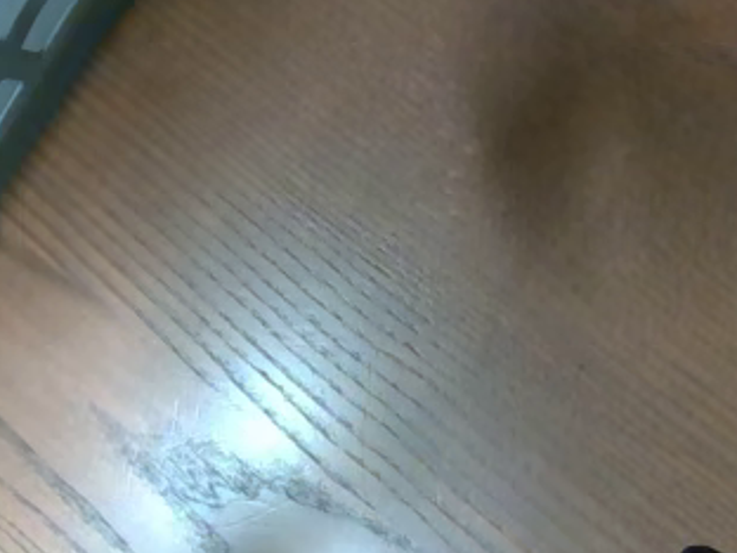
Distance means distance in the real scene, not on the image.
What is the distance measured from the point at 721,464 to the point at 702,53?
0.407 ft

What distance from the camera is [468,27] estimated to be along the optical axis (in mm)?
245

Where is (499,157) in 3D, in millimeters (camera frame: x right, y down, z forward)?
(40, -37, 247)

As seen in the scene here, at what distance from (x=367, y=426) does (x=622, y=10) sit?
0.152 metres

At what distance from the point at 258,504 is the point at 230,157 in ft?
0.405

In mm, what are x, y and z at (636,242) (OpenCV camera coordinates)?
(81, -10, 243)

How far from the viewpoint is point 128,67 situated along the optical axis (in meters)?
0.264

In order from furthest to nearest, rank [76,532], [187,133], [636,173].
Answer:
[76,532] → [187,133] → [636,173]

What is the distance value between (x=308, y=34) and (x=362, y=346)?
104 millimetres

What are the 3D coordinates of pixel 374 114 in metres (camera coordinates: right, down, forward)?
(0.001, -0.052, 0.252)

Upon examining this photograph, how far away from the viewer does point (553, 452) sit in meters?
0.253

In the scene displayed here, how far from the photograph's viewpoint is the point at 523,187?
247 mm

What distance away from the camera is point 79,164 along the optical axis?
270 millimetres

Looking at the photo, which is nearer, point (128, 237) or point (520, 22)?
point (520, 22)

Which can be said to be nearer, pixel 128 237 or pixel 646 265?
pixel 646 265

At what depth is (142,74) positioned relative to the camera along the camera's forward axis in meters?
0.263

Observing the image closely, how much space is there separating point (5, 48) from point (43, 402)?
0.458ft

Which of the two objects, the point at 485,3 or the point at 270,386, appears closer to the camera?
the point at 485,3

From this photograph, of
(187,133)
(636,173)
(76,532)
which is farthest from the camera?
(76,532)

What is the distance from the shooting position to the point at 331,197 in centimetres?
25.7

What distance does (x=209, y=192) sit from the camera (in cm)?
26.3

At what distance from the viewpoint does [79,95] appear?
26.7 centimetres

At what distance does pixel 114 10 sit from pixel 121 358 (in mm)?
120
